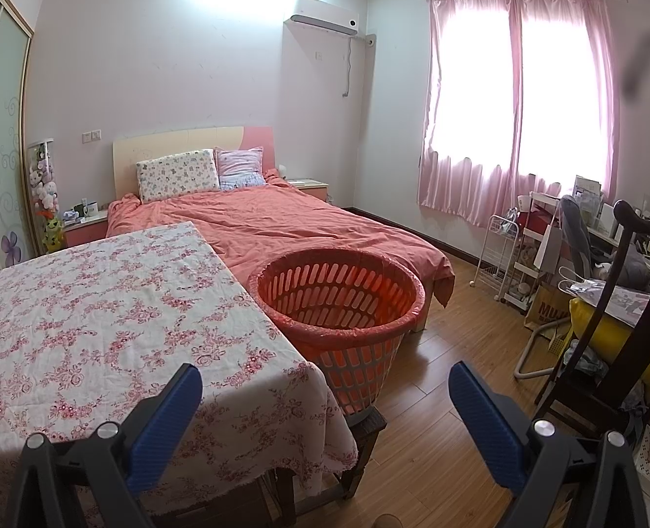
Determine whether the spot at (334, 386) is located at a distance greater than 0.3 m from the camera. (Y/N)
Y

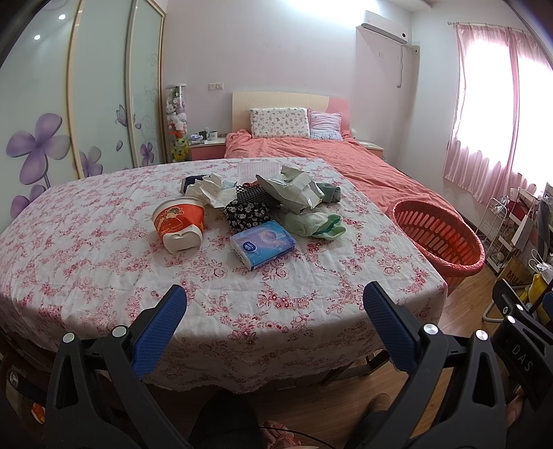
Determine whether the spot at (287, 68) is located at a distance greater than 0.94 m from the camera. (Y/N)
Y

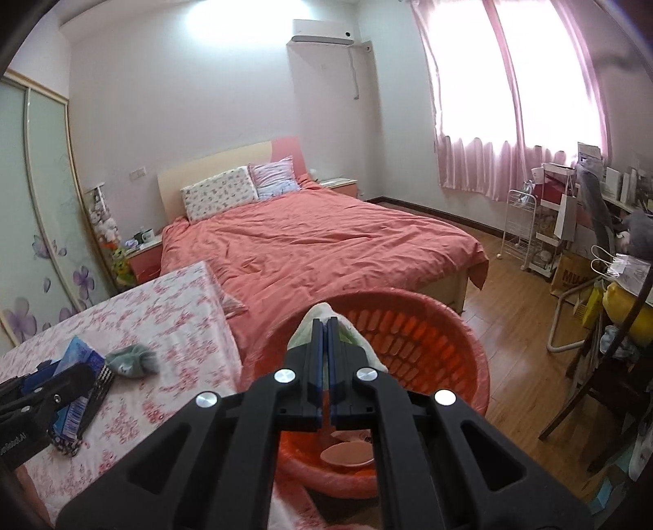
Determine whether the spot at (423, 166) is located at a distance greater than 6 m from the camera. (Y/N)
N

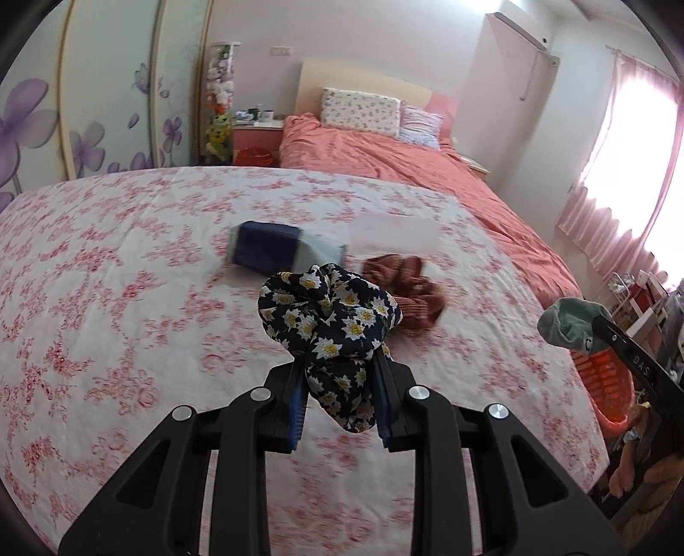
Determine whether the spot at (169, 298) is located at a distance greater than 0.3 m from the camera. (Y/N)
N

